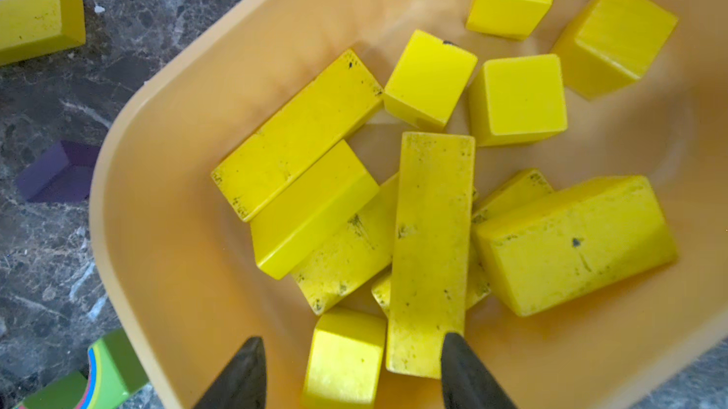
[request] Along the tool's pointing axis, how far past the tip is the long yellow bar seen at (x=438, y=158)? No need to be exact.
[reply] 2 inches along the approach axis.
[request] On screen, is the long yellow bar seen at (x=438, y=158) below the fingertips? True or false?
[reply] False.
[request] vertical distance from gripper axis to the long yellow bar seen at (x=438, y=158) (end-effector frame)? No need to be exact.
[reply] Just 1 inch up.
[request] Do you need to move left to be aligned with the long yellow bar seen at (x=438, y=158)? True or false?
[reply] false
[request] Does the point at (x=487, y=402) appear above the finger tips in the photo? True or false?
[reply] False.
